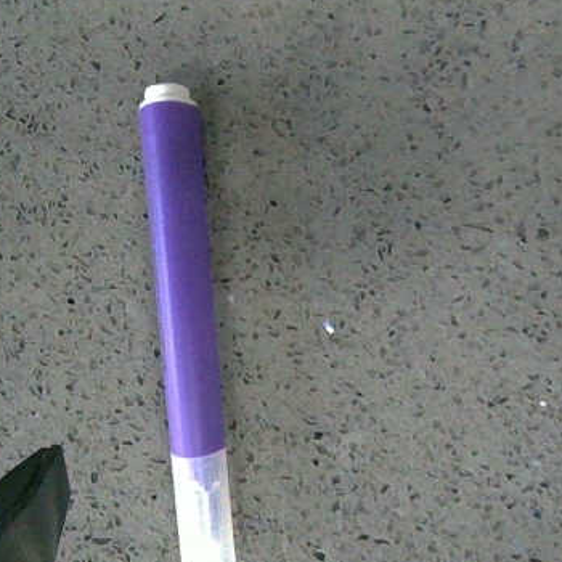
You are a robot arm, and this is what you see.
[INFO] the purple pen seen at [171, 121] vertical misalignment, end effector frame (cm): 4 up
[INFO] the purple pen seen at [171, 121] lateral position vs fingertips (cm): 3 left
